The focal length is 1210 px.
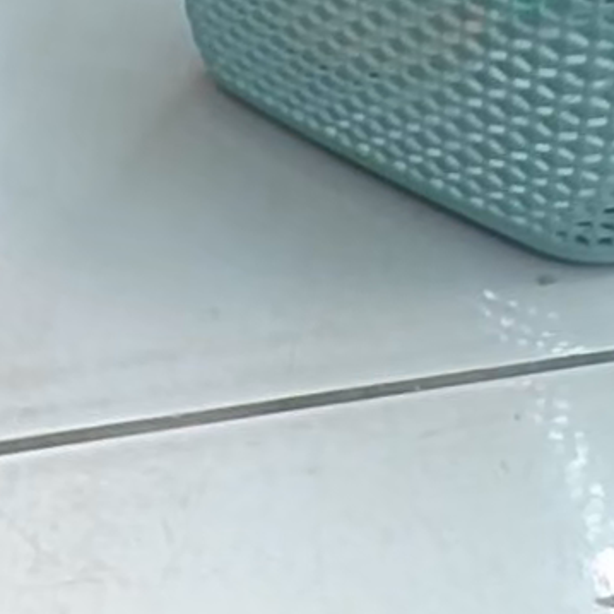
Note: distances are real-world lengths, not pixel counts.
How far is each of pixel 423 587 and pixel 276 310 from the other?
76 mm

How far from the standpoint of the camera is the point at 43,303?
0.273m

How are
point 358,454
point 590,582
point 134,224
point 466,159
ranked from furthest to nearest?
point 134,224
point 466,159
point 358,454
point 590,582

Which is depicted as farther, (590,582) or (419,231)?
(419,231)

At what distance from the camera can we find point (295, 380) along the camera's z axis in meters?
0.250

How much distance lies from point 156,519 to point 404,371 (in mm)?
60

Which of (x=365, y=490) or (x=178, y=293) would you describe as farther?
(x=178, y=293)

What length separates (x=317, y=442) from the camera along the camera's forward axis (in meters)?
0.239

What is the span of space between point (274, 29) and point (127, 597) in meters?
0.137

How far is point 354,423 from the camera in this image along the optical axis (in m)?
0.242

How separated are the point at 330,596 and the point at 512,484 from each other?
0.133 feet

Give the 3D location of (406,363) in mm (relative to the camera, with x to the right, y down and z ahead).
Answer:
(20, 12, 251)

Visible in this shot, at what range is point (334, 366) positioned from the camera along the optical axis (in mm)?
252

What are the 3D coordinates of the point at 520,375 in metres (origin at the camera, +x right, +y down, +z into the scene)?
(0.044, 0.014, 0.249)

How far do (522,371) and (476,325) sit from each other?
0.58 inches

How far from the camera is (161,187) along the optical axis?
305 mm

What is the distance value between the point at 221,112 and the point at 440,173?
0.259 ft

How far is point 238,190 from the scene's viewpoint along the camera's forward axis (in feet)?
0.983

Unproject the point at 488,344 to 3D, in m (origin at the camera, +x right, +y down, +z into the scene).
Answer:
(0.038, 0.008, 0.254)

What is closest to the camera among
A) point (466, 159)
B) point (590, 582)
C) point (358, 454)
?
point (590, 582)

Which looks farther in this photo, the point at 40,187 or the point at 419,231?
the point at 40,187

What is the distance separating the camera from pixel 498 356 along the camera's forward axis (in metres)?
0.252

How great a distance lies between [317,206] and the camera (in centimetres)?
29.1
